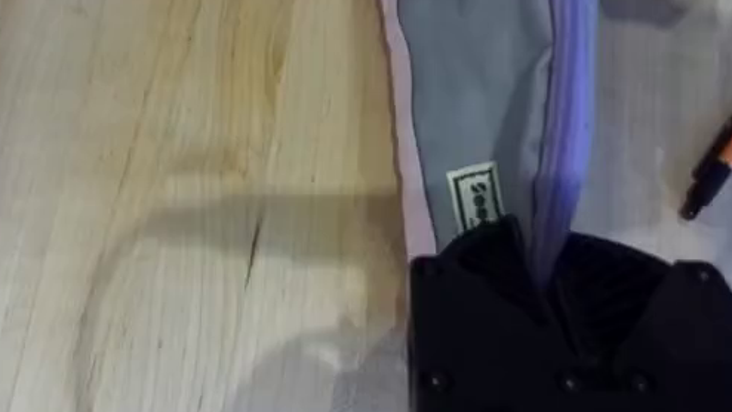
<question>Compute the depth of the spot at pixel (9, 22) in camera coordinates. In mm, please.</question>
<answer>275</answer>
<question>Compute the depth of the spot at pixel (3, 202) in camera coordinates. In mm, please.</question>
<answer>259</answer>
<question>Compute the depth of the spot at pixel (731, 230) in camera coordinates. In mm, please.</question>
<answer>266</answer>
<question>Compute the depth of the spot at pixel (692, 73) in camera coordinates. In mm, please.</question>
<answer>281</answer>
